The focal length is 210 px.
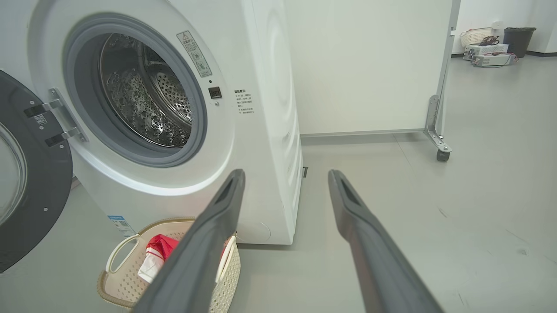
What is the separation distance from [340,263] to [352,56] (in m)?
0.764

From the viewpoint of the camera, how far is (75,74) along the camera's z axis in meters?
0.439

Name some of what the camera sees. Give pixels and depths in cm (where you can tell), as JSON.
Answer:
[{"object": "dark bin", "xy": [519, 41]}, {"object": "pale basket", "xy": [476, 35], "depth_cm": 223.5}]

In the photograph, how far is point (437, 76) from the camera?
2.700ft

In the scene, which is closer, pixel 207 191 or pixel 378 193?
pixel 207 191

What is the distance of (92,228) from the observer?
827 millimetres

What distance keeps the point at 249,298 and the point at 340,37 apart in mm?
934

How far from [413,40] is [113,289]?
120.3 cm

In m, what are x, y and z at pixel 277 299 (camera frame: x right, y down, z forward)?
(0.005, 0.317, 0.516)

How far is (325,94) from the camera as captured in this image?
3.065 ft

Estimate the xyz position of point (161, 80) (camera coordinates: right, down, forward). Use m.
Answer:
(-0.397, -0.316, 0.741)

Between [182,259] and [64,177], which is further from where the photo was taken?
[64,177]

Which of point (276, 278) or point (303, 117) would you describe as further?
point (303, 117)

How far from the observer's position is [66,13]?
0.365 meters

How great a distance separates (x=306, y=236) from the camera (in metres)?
0.658

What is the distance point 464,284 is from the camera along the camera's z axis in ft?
1.519

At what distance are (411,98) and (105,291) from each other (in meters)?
1.179

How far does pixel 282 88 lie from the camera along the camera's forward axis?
565 mm
